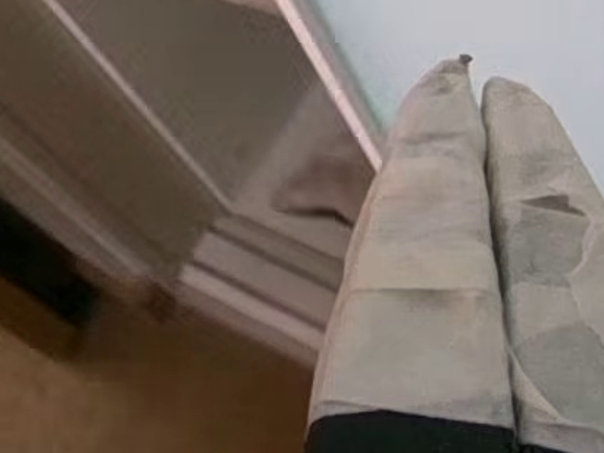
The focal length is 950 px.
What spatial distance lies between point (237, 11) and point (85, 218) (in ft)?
0.85

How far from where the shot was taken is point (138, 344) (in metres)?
1.14

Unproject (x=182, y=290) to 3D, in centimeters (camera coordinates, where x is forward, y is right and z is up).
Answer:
(108.9, -13.0, -7.0)

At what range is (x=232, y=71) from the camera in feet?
3.30

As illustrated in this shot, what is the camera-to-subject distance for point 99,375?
1.14 meters

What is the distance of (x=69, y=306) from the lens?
1.17 metres

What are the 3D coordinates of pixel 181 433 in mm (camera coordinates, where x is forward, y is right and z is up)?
(1067, -127, -223)

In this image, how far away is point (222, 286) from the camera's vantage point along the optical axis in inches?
41.50

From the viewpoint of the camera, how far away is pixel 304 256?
3.381ft

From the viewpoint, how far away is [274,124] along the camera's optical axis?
108.1 cm

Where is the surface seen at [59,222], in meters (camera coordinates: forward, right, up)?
(1.017, -0.250, 0.006)

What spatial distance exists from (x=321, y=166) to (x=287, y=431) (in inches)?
11.70

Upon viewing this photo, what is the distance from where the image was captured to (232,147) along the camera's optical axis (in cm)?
104.5

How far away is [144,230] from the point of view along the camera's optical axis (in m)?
1.02

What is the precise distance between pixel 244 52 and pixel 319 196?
21.0 centimetres
